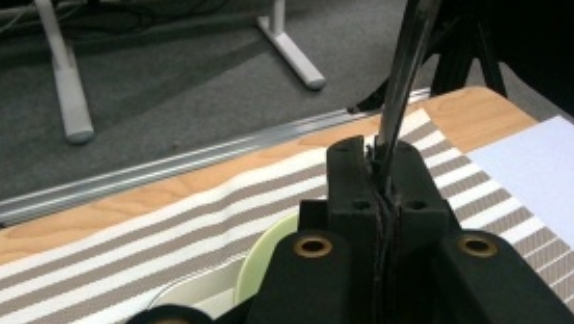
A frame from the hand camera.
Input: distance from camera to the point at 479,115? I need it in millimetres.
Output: Maybe 440 mm.
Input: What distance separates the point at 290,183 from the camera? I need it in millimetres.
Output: Looks like 344 mm.
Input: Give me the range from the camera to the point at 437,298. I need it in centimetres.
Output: Close to 7.6 cm.
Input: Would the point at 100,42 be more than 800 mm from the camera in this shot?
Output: yes
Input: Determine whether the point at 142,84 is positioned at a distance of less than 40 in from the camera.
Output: no
